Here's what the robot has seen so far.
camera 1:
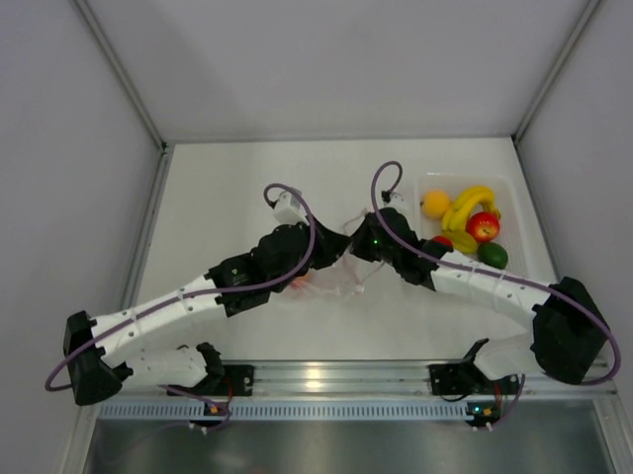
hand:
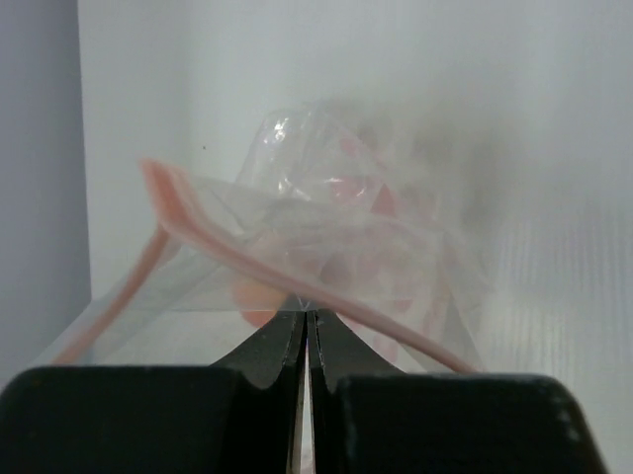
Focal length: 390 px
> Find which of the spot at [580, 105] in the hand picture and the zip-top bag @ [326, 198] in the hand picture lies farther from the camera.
The zip-top bag @ [326, 198] in the hand picture, by depth.
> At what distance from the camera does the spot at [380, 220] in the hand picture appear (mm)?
Somewhere near 284 millimeters.
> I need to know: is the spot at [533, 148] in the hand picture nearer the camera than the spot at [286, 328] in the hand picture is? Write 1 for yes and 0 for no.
0
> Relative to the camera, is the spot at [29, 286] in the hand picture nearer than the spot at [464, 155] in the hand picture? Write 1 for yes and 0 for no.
0
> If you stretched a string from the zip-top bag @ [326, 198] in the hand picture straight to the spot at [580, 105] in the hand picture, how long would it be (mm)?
Around 172 millimeters, point to point.
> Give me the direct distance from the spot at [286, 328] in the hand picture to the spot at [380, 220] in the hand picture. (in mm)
Best guess: 197 millimeters.
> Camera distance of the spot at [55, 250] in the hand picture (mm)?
Its depth is about 626 millimeters.
